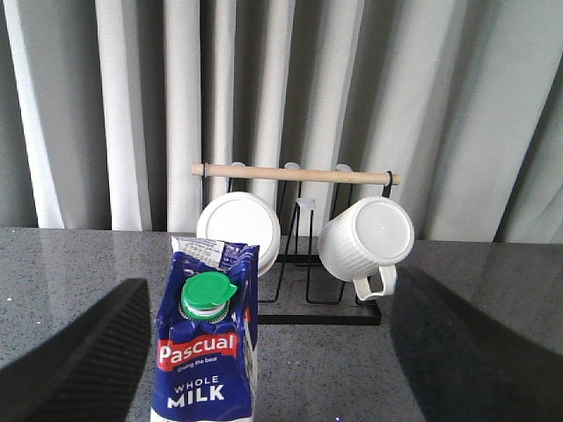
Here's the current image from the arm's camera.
### If I'm looking through this camera, how far away is point [91, 264]? In cm, please.
The camera is 59.8 cm from point [91, 264].

### So is point [267, 175] further from the camera than 90 cm, would you say? (Y/N)
N.

### Which is at a greater distance from the camera, point [124, 274] or point [112, 349]?
Point [124, 274].

### the camera and point [259, 140] more than 26 cm apart? (Y/N)
Y.

